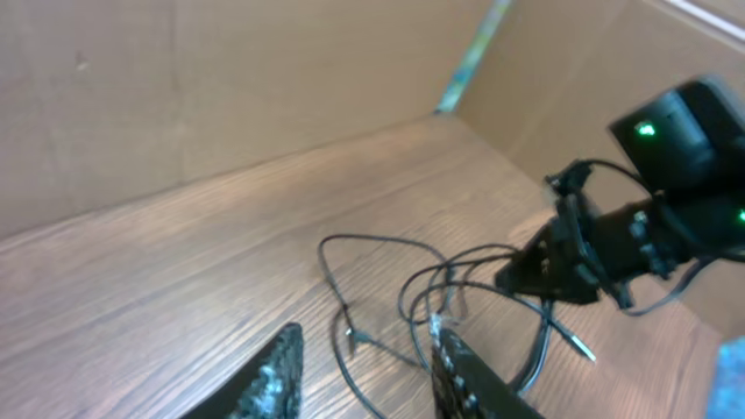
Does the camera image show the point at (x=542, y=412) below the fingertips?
yes

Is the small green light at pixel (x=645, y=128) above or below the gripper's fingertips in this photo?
above

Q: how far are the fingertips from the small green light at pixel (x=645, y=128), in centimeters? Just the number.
27.6

